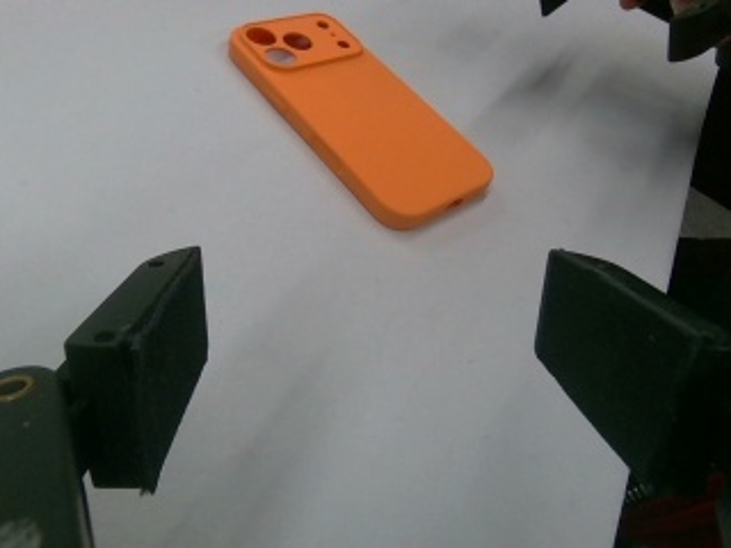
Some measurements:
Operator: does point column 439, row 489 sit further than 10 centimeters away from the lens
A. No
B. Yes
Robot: B
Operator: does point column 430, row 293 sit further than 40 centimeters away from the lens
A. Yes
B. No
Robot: B
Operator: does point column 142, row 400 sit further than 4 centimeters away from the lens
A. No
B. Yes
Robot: B
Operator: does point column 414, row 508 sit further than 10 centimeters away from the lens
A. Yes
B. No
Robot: A
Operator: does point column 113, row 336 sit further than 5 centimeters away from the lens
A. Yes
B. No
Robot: A
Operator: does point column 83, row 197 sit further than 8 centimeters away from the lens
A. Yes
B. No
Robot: A
